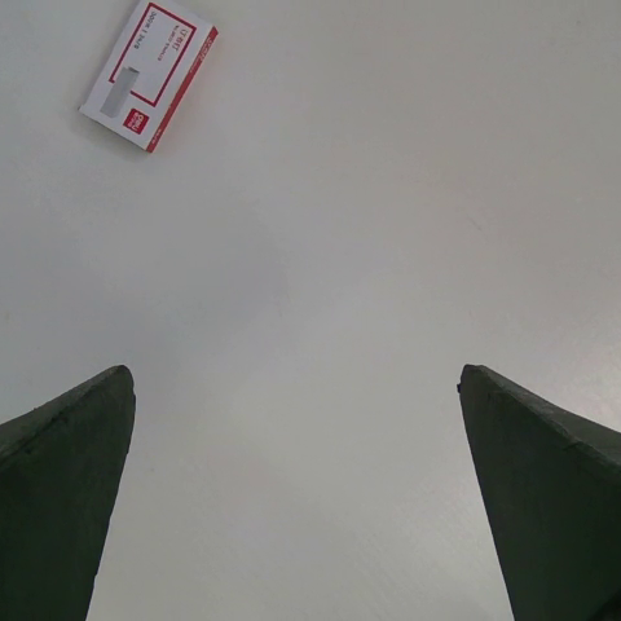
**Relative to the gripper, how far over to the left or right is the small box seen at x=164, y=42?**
From here, 6.4 centimeters to the left.

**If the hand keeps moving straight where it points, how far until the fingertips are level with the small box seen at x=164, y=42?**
About 19.0 centimeters, forward only.

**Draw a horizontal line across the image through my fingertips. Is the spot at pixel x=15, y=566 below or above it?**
In the image, the spot at pixel x=15, y=566 is below the fingertips.

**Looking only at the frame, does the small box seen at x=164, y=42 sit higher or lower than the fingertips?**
The small box seen at x=164, y=42 is higher in the frame.

